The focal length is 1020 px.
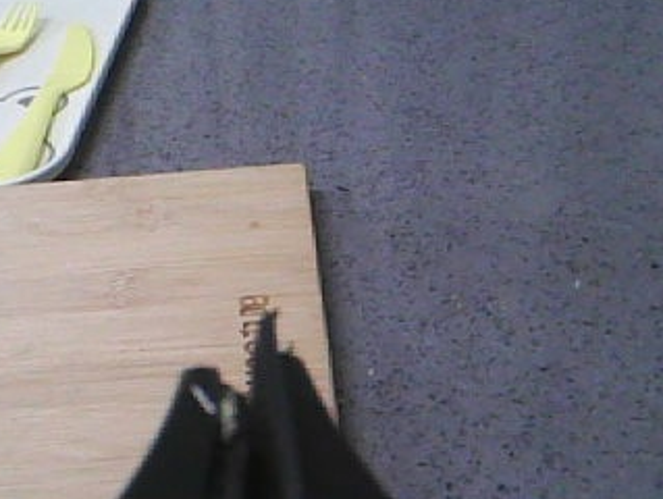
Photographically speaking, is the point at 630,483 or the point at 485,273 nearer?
the point at 630,483

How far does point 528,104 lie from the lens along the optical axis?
19.50 inches

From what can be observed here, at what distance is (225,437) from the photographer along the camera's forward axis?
96 millimetres

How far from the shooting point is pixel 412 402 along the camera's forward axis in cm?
34.4

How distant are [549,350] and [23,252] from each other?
0.638ft

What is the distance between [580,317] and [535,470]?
0.074 m

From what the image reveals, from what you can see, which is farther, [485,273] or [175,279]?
[485,273]

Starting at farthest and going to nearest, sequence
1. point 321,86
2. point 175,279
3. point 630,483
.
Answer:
point 321,86 > point 175,279 > point 630,483

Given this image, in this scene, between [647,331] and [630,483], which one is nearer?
[630,483]

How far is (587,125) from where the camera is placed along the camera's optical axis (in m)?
0.479

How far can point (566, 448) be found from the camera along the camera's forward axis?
0.329m

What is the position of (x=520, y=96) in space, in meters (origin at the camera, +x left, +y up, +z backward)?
(-0.091, 0.074, -0.503)

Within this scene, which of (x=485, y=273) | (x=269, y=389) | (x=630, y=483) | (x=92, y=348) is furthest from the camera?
(x=485, y=273)

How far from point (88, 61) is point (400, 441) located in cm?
29.5

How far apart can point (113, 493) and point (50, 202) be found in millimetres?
153

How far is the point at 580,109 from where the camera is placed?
491 millimetres

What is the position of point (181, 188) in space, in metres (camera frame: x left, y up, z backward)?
(0.061, 0.025, -0.415)

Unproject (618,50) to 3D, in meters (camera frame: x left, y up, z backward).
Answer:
(-0.146, 0.102, -0.537)

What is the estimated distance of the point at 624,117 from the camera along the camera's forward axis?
1.590ft

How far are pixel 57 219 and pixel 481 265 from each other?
0.546 feet

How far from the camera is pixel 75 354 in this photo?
1.113 ft

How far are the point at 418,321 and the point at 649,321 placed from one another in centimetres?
7.9

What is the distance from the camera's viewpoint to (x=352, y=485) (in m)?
0.088
